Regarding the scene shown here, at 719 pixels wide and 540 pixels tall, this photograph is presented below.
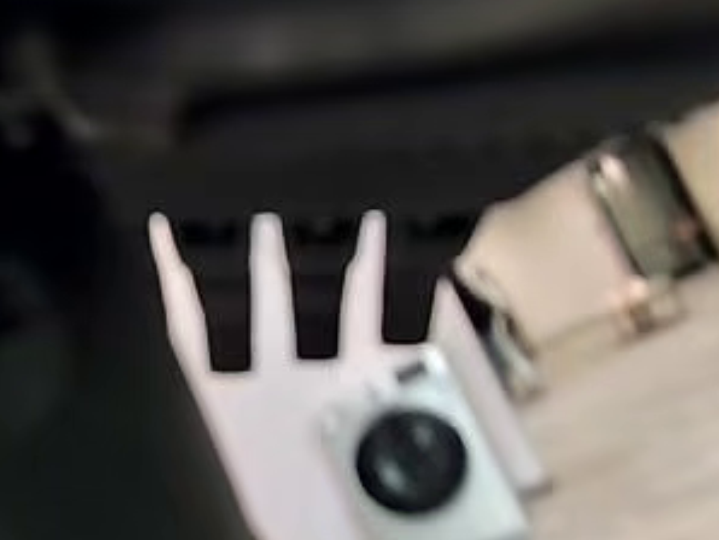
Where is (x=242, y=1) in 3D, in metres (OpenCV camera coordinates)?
(-0.008, -0.018, 0.052)

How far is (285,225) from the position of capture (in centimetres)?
10.6

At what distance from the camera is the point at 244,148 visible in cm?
6.4

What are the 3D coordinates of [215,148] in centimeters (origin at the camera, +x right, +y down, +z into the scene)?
(-1.2, -1.0, 6.4)

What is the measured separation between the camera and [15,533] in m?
0.07

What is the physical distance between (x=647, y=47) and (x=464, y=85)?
1.3 cm

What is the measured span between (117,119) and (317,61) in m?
0.02

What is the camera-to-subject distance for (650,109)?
0.06 meters

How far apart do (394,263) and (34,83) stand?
68 millimetres

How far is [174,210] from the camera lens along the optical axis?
7.8 centimetres

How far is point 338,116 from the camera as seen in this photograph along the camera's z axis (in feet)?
0.20

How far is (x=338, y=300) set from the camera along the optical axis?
5.18 inches

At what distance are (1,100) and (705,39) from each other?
0.05 metres

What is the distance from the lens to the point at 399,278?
4.75 inches

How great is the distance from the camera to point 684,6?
0.06m

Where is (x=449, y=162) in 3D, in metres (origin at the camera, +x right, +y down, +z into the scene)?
(0.008, -0.009, 0.068)

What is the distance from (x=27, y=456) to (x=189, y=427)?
0.72 inches

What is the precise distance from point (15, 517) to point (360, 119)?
0.172 feet
